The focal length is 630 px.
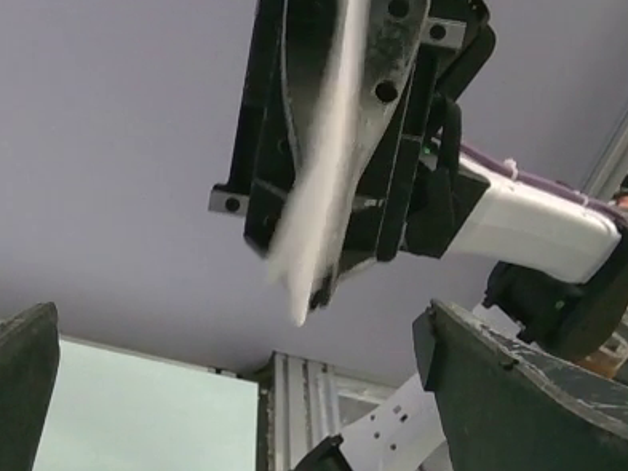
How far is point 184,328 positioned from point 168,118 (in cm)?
31.1

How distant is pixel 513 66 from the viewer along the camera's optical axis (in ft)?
2.413

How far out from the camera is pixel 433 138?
34.4 cm

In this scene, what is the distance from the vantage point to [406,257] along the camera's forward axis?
85.0 centimetres

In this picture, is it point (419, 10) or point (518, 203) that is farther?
point (518, 203)

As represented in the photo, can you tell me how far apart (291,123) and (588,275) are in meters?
0.367

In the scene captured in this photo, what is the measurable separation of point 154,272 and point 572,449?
31.19 inches

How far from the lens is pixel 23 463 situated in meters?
0.121

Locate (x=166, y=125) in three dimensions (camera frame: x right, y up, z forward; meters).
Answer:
(-0.178, 0.133, 0.742)

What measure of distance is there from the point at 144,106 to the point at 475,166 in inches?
18.07

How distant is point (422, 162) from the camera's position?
33.4cm

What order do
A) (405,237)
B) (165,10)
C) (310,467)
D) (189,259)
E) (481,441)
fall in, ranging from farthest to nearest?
(189,259)
(165,10)
(310,467)
(405,237)
(481,441)

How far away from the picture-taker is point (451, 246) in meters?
0.407

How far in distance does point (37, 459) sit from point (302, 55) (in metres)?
0.597

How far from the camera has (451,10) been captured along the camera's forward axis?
299 millimetres

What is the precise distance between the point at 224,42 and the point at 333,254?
1.892 feet

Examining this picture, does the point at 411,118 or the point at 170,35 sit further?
the point at 170,35

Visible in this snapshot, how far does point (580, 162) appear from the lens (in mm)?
800

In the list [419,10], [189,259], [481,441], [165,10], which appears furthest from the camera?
[189,259]

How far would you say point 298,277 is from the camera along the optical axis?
0.169 m

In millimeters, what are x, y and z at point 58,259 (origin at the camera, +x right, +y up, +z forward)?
(-349, -33, 820)

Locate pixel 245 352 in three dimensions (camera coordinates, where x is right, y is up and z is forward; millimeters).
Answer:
(-102, -172, 912)

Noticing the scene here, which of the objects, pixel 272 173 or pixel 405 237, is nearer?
pixel 272 173
